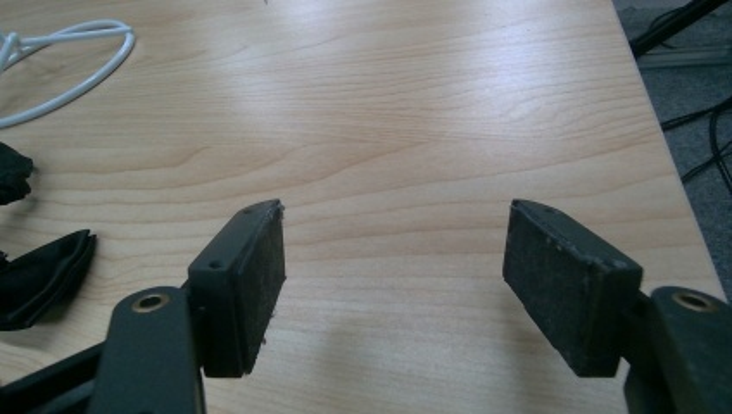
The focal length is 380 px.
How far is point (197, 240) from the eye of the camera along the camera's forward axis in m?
0.154

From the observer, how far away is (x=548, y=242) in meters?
0.079

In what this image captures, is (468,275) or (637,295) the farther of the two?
(468,275)

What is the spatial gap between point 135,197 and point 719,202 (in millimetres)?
1148

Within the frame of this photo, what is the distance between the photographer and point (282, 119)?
7.58 inches

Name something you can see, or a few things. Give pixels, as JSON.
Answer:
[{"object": "bow tie", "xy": [40, 276]}]

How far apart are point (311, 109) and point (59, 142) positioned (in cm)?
16.1

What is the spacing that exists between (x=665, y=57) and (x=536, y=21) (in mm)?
1307

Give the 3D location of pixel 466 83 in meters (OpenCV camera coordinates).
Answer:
(0.049, -0.059, 0.180)

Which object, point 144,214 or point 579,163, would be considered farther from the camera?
point 144,214

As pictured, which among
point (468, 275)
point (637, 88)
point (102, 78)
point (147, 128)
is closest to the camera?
point (468, 275)

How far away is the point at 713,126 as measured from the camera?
98.0 cm

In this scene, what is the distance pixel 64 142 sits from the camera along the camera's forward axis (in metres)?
0.224

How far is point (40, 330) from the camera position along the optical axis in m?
0.143

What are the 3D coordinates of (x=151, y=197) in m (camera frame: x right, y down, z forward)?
(-0.101, -0.004, 0.176)

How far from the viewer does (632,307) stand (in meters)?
0.067

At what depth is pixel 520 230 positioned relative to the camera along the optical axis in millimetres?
90

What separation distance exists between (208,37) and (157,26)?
7.0 centimetres
